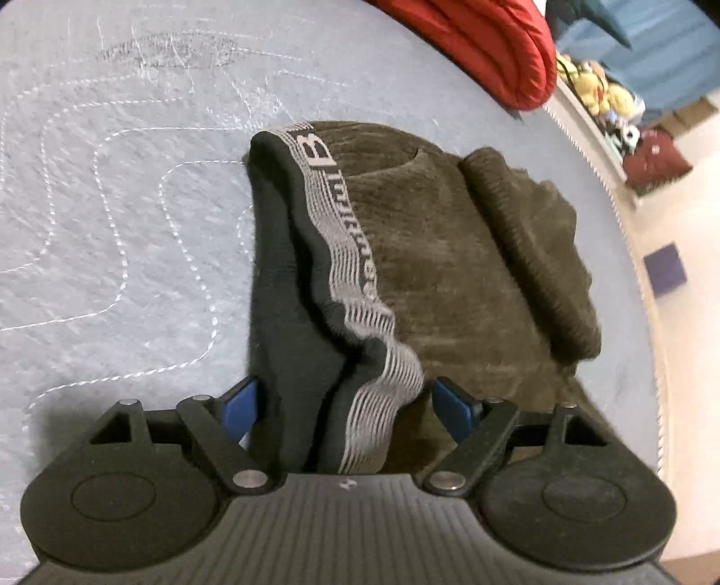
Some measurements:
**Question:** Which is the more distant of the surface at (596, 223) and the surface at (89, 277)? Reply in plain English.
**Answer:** From the camera's viewpoint, the farther of the surface at (596, 223) and the surface at (89, 277) is the surface at (596, 223).

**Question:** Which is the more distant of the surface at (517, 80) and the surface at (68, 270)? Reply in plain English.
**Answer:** From the camera's viewpoint, the farther of the surface at (517, 80) and the surface at (68, 270) is the surface at (517, 80).

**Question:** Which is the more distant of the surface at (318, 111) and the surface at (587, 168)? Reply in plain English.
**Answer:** From the camera's viewpoint, the farther of the surface at (318, 111) and the surface at (587, 168) is the surface at (587, 168).

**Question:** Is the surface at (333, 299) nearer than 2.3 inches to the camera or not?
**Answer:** no

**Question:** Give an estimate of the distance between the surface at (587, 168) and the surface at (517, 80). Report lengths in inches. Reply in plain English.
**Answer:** The estimated distance from the surface at (517, 80) to the surface at (587, 168) is 28.8 inches.

